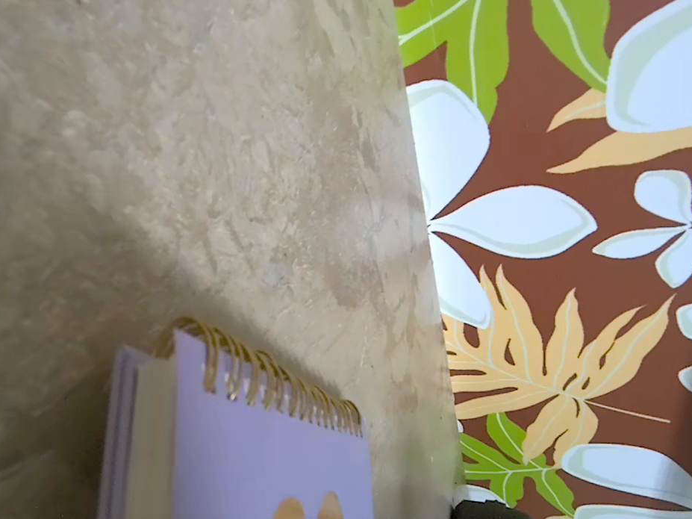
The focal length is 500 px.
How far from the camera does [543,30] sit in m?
0.33

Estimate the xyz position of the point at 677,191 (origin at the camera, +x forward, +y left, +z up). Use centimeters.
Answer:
(38.4, -19.5, 3.7)

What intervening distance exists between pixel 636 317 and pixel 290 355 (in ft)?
1.24

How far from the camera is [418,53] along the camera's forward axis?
347 millimetres

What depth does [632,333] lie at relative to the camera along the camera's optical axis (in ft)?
1.55

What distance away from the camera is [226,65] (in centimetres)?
12.9

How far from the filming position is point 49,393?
0.238 feet

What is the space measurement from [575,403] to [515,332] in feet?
0.33

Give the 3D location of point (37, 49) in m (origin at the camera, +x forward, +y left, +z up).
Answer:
(0.074, 0.050, 0.033)

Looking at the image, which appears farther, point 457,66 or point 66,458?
point 457,66

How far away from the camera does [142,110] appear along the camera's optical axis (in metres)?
0.10

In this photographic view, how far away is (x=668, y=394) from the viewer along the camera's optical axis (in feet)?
1.67

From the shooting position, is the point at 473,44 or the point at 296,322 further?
the point at 473,44

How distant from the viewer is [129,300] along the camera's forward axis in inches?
3.61

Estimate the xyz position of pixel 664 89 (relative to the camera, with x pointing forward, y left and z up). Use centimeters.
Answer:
(34.3, -16.6, 8.6)

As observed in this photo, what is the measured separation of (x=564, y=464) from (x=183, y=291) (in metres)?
0.59

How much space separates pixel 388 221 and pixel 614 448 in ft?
1.38

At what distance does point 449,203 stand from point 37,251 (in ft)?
1.22

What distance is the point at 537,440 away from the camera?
59.1 cm

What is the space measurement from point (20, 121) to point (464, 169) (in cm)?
35.3

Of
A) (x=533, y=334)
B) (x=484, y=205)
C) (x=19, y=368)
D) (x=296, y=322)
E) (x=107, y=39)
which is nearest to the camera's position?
(x=19, y=368)

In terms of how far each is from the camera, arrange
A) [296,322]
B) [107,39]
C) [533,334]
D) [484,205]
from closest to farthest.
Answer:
[107,39] → [296,322] → [484,205] → [533,334]

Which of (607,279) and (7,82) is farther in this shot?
(607,279)
